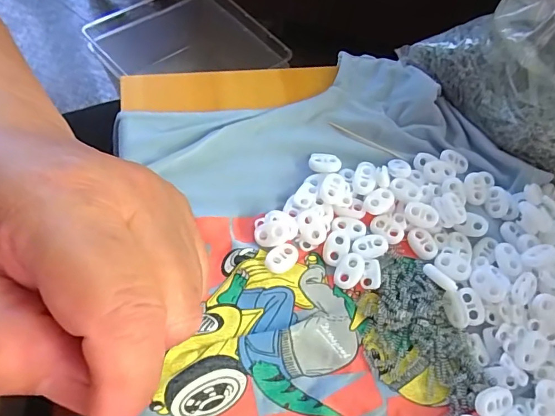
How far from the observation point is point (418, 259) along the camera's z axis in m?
0.263

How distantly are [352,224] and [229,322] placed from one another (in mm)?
97

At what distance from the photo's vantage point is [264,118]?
0.307 m

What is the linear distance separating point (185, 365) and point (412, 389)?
0.123 meters

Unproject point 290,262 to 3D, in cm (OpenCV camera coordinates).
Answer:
(0.8, 3.3, 25.4)

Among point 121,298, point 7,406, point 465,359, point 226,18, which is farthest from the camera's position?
point 226,18

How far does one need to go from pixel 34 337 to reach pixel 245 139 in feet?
0.666

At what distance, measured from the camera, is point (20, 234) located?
0.110m

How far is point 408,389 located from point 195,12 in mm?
1013

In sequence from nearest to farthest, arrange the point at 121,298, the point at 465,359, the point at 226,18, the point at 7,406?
1. the point at 121,298
2. the point at 465,359
3. the point at 7,406
4. the point at 226,18

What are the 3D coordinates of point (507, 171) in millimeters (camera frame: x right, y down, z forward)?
(165, -27, 296)

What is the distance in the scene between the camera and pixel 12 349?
0.364 ft

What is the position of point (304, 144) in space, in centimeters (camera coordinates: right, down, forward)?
(1.9, -4.5, 30.1)

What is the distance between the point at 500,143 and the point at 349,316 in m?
0.171

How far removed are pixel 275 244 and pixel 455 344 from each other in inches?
4.69

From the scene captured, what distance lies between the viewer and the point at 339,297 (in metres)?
0.252

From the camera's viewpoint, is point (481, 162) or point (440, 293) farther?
point (481, 162)

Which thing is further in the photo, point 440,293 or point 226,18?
point 226,18

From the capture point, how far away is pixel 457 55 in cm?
31.1

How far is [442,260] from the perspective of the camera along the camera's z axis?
262 millimetres

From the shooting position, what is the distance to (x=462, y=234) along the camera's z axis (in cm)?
27.3

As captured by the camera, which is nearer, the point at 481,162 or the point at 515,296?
the point at 515,296

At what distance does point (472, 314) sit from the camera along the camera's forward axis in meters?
0.249
